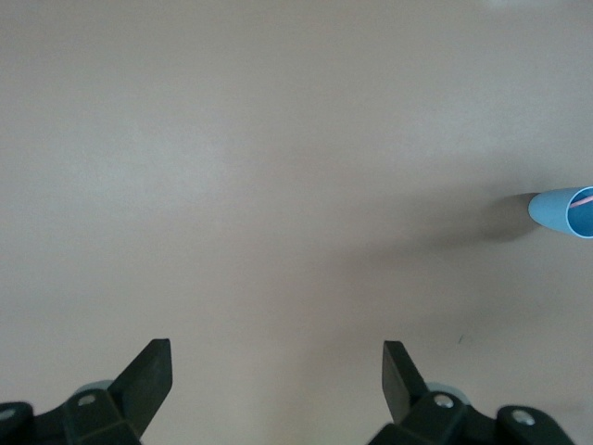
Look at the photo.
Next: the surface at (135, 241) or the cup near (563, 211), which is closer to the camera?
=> Looks like the cup near (563, 211).
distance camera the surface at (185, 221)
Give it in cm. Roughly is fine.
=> Close to 62 centimeters.
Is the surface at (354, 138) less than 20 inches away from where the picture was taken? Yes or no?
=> No.
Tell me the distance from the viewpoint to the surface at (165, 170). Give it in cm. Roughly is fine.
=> About 61 centimeters from the camera.
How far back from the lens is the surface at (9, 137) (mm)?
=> Roughly 594 millimeters from the viewpoint.
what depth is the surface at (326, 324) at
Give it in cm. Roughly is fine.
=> The camera is 65 centimeters from the surface at (326, 324).
